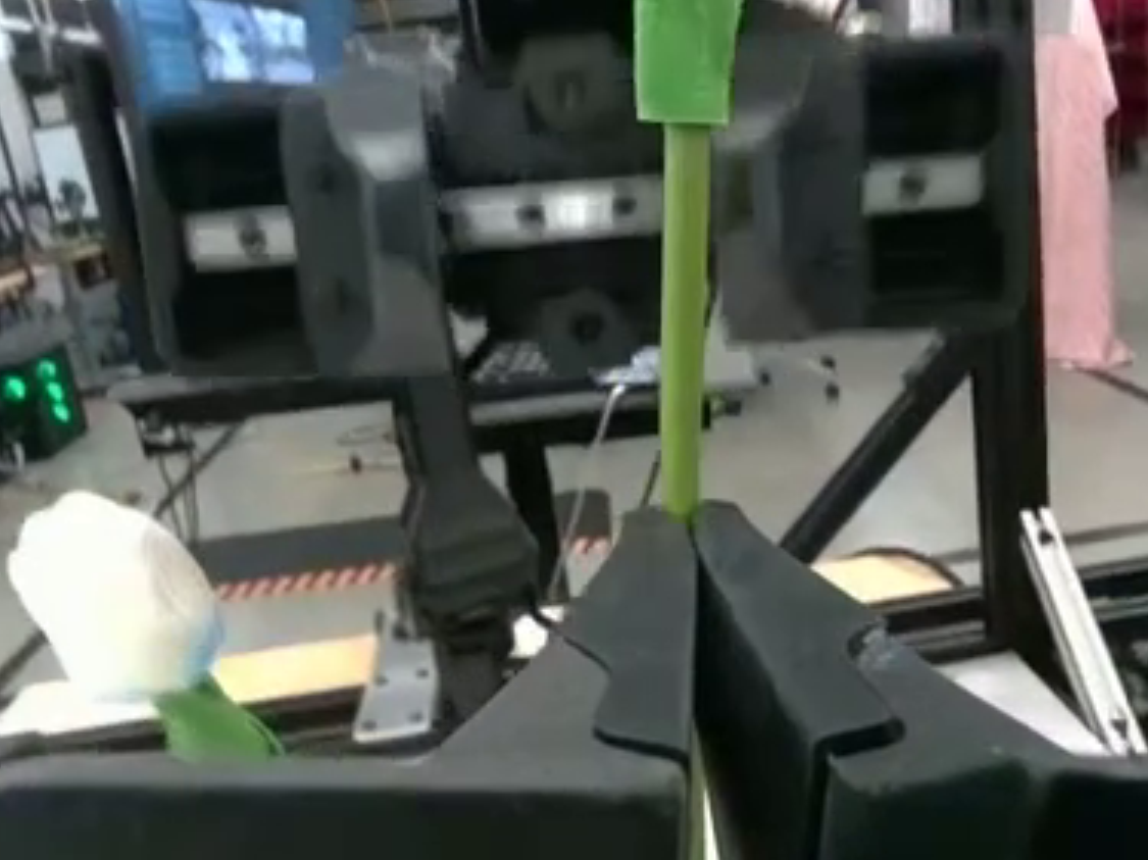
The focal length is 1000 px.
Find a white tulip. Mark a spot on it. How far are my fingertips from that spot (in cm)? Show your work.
Where the fingertips would meet: pixel (687, 571), depth ≈ 11.0 cm
White tulip: pixel (108, 576), depth ≈ 19.9 cm
Forward = object depth − fingertip depth = 19.9 − 11.0 = 8.9 cm
Right of the fingertips ≈ -10.8 cm
Down from the fingertips ≈ 1.7 cm
Total distance = √(forward² + right² + down²) = √(8.9² + (-10.8)² + 1.7²) = 14.1 cm
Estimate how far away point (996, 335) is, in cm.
61.3
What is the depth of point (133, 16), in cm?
107.3
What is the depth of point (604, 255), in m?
0.21
